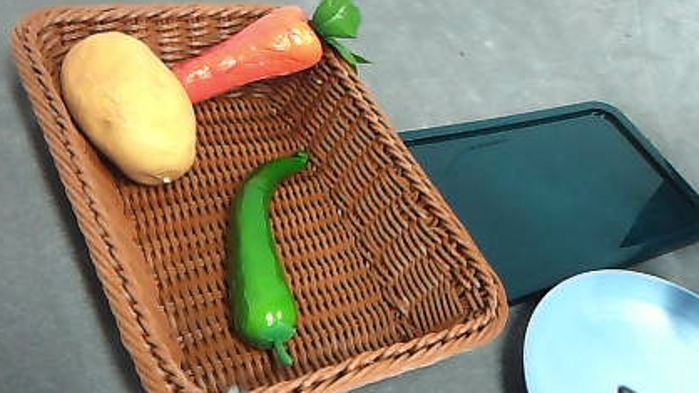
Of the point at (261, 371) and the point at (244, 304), the point at (244, 304) is higher.
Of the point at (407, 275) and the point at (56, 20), the point at (56, 20) is higher.
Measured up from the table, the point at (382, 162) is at 5.3 cm.
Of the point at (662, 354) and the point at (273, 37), the point at (273, 37) is higher.
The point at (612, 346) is 0.0 cm above the table.
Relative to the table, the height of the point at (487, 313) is 6.3 cm.
